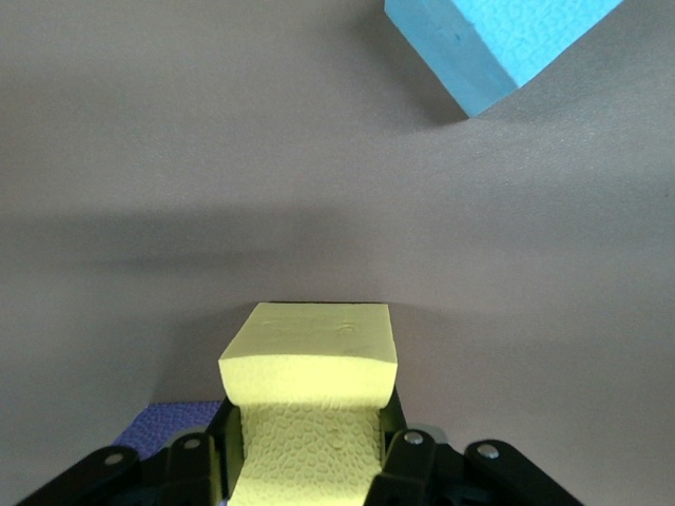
Query: Distance of the yellow block @ (310, 395) from camera < 10 cm? Return a boolean.
Result: false
Query: In this picture, how far from the camera is the spot at pixel (370, 43), in centimetres?
Result: roughly 17.6 cm
Query: Tell me if the spot at pixel (213, 176) is beyond 10 cm from the camera. Return a boolean.
Result: true
Query: Guess how far the spot at pixel (391, 163) is from the lens. I need it in centimetres.
Result: roughly 18.4 cm
